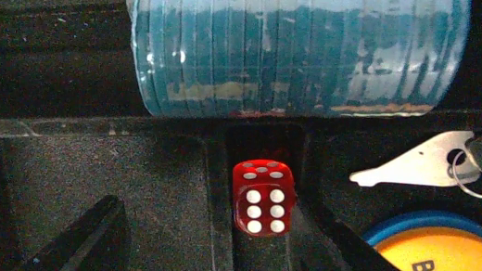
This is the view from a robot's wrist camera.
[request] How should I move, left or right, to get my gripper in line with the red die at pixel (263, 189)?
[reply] That's right.
